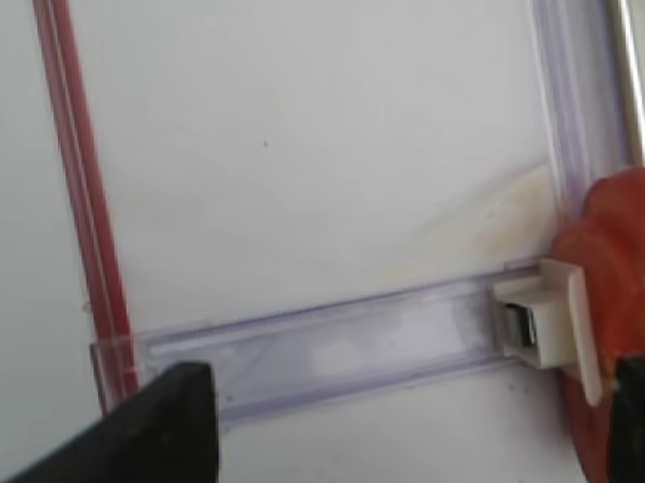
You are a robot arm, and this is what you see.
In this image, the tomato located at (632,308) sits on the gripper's right.
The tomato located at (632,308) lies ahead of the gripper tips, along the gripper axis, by 0.08 m.
